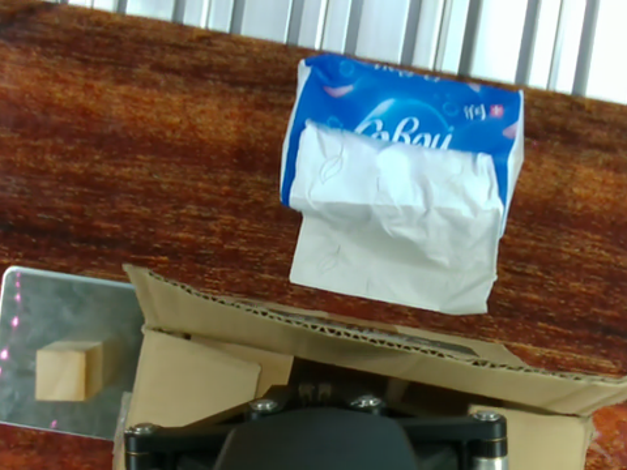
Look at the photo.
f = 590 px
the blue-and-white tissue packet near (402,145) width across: 14.0 centimetres.
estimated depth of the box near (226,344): 26.8 centimetres.
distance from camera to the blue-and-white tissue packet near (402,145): 36.0 centimetres.
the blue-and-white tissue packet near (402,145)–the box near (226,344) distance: 16.8 centimetres.
